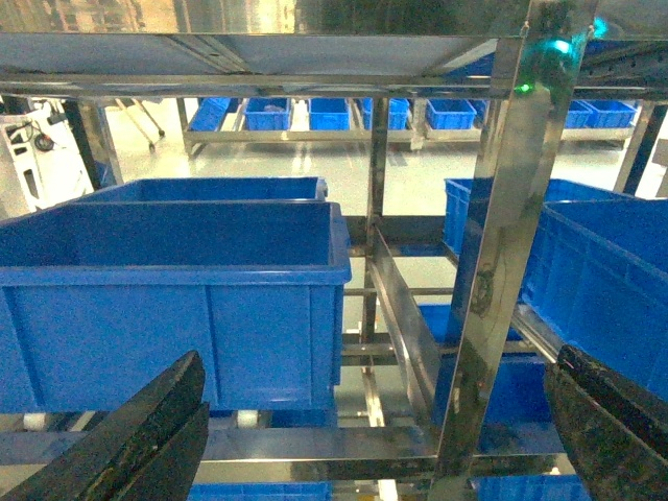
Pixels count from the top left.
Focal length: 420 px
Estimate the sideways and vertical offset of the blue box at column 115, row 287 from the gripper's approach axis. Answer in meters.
Aligning the claw with the blue box at column 115, row 287 in the tool frame takes 0.219 m to the left and 0.150 m down.
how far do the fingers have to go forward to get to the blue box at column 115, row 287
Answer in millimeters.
In the gripper's forward direction, the gap from the tips to the blue box at column 115, row 287 measures 249 mm.
